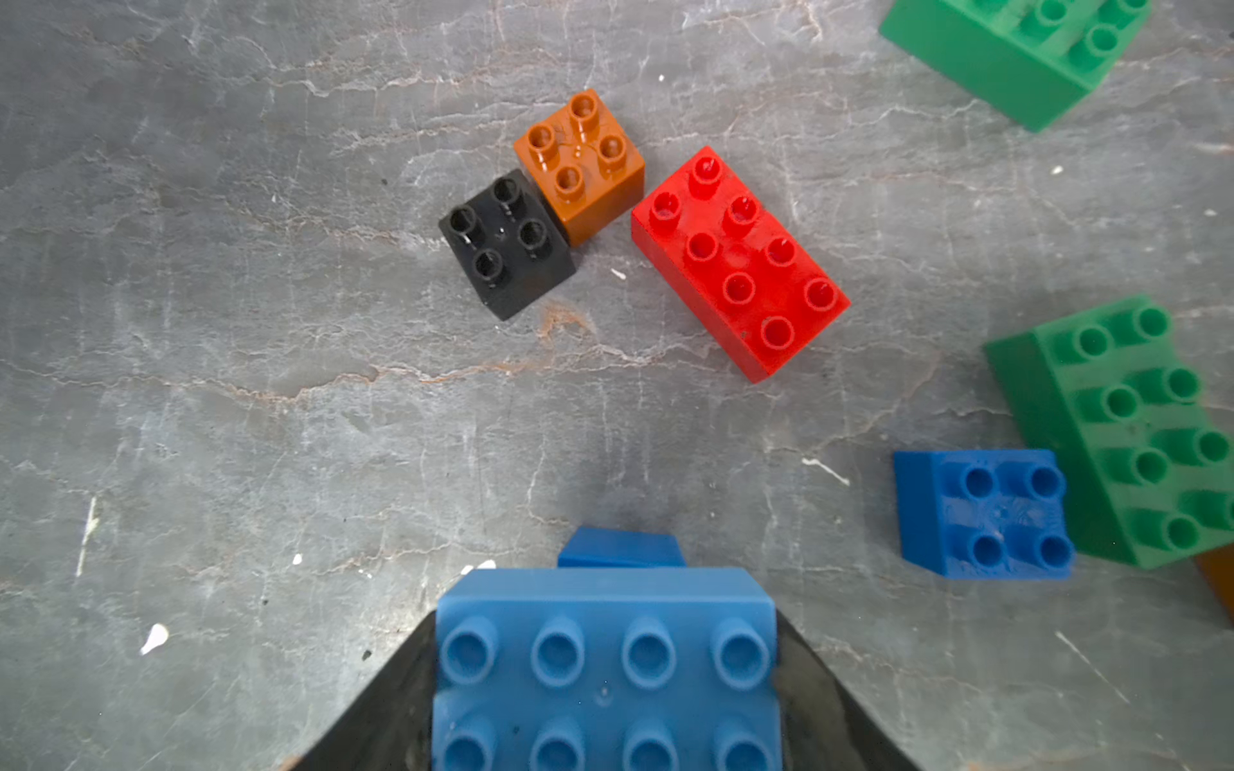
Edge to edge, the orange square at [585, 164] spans 3.0 cm.
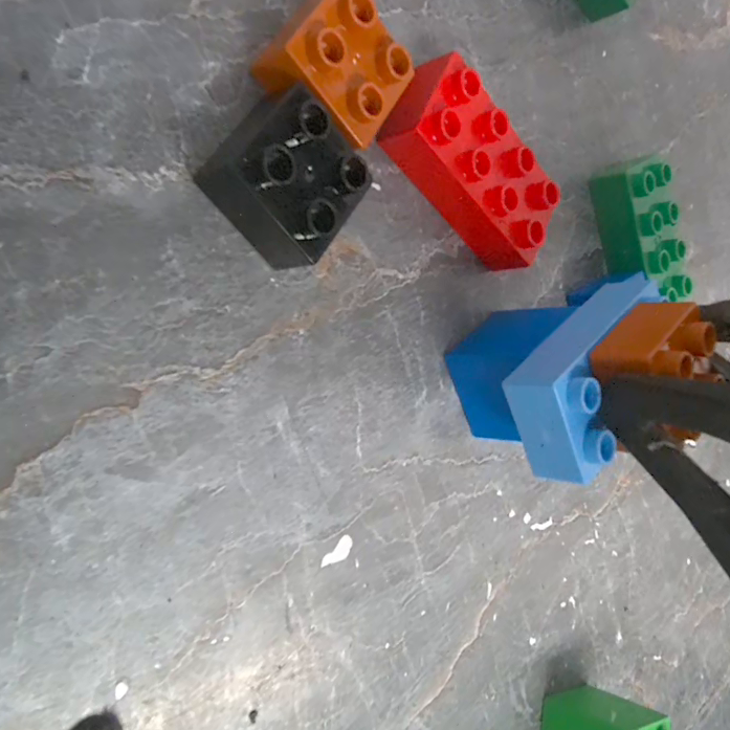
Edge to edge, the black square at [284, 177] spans 3.5 cm.
